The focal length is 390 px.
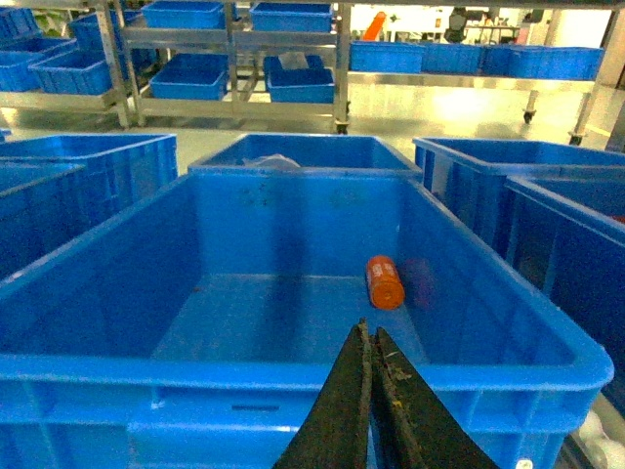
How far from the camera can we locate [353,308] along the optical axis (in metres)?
0.53

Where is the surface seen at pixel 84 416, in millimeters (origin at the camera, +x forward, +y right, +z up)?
(171, -103, -75)

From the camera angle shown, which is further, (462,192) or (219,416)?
(462,192)

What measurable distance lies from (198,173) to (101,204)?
219 millimetres

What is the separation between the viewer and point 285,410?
168mm

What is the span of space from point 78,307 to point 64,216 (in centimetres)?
32.4

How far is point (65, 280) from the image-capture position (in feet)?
0.88

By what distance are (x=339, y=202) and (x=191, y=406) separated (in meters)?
0.42

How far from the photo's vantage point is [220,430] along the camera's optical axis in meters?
0.16

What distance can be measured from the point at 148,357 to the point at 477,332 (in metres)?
0.32

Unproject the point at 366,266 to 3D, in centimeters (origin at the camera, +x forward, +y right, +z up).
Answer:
(56.8, 6.7, -3.2)

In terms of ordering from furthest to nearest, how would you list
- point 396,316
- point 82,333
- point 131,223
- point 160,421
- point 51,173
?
point 51,173
point 396,316
point 131,223
point 82,333
point 160,421

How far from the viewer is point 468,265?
31.9 cm

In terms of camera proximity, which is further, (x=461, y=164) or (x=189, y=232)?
(x=461, y=164)

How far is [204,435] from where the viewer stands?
164 millimetres

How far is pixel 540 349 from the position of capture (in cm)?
21.2

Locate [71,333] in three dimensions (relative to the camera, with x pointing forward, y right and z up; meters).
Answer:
(0.276, -0.176, -0.063)

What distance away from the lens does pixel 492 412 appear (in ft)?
0.59

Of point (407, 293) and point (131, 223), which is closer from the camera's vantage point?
point (131, 223)

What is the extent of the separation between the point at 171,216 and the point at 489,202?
1.539 feet

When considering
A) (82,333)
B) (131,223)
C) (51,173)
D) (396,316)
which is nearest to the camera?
(82,333)

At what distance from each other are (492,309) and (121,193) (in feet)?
2.21

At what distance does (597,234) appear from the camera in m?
0.39
